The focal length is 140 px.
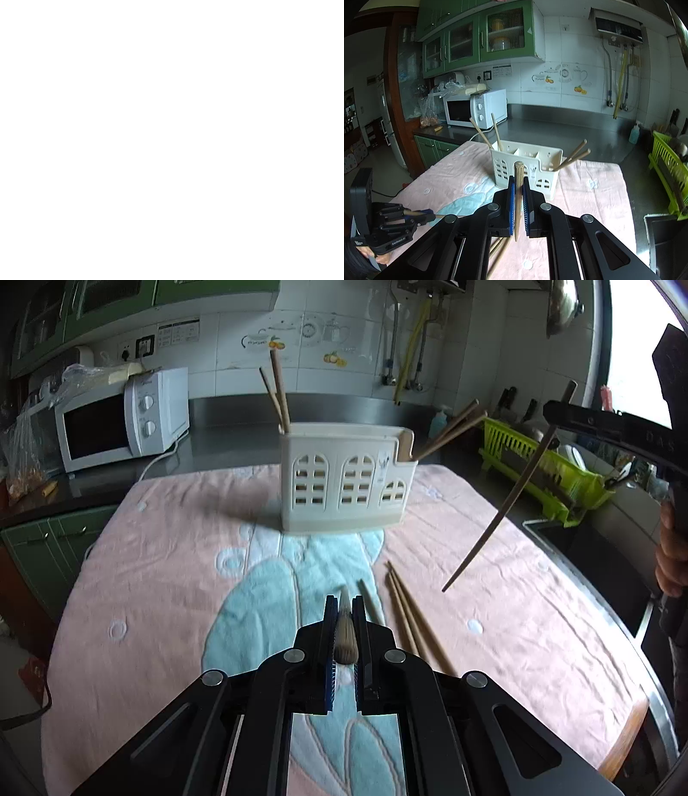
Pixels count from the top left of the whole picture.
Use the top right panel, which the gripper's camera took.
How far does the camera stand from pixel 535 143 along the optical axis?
0.749 meters

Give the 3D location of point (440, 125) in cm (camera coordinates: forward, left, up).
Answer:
(107.3, 65.5, 12.9)

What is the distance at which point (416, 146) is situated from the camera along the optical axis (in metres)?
1.135

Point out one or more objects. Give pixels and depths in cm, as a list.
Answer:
- chopstick (518, 195): 11.1 cm

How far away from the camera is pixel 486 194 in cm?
40.6

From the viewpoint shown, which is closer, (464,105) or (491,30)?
(491,30)

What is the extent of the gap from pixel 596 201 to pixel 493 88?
1.154 m

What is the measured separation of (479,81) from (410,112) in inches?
32.14

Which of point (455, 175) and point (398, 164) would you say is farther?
point (398, 164)

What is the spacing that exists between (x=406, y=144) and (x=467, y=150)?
2.992ft

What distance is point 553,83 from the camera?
979 mm

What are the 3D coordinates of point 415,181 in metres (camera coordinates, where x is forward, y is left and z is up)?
(0.438, 0.416, -0.166)

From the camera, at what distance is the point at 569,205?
1.142ft

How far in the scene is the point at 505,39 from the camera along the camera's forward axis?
2.567 ft

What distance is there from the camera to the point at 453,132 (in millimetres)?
957

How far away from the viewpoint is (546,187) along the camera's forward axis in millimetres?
360

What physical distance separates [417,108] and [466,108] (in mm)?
756

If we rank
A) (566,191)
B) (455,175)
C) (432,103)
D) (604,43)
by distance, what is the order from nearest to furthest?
(566,191), (455,175), (604,43), (432,103)
